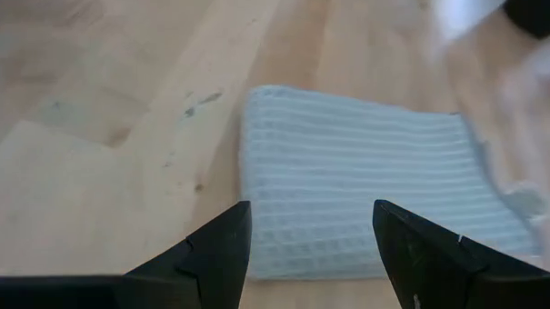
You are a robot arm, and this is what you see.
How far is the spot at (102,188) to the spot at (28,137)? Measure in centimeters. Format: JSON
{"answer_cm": 4.4}
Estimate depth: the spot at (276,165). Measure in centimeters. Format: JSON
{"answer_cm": 16.9}
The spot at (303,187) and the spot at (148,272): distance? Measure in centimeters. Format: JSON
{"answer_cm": 11.7}
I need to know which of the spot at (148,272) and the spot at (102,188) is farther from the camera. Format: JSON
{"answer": "spot at (102,188)"}
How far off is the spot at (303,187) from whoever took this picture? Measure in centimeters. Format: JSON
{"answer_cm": 16.8}
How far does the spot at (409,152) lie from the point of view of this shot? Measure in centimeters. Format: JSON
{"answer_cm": 21.2}
